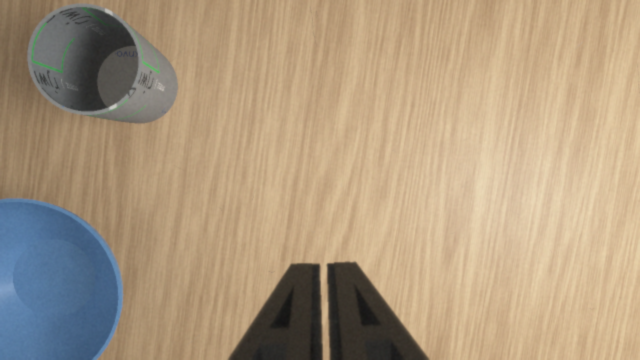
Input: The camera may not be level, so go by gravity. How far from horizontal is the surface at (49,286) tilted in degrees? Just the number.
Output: 0
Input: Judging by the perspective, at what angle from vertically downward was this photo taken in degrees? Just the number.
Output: 6
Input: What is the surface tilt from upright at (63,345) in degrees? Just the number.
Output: 45
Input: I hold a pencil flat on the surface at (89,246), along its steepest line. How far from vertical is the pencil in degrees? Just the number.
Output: 49
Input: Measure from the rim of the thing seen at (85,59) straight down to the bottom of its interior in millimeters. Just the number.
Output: 61
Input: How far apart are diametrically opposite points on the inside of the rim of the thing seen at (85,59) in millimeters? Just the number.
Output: 46
